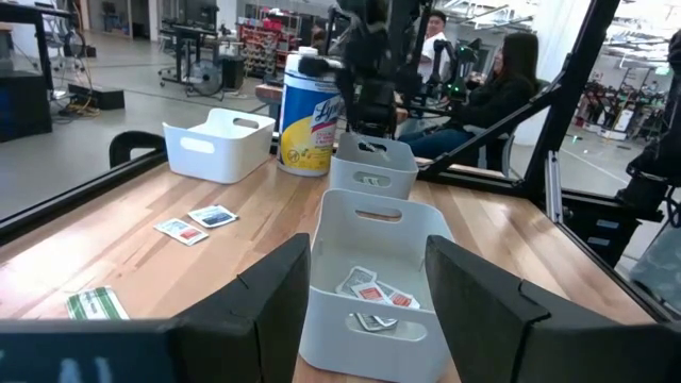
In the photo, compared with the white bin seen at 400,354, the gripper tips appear higher.
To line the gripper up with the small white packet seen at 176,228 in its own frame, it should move 229 mm left and 139 mm down.
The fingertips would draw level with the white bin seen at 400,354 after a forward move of 114 mm.
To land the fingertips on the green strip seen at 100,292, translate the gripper 241 mm left, 143 mm down and 176 mm forward.
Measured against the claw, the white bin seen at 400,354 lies right.
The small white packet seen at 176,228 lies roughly 408 mm from the fingertips.
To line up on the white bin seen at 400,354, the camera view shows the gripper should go down.
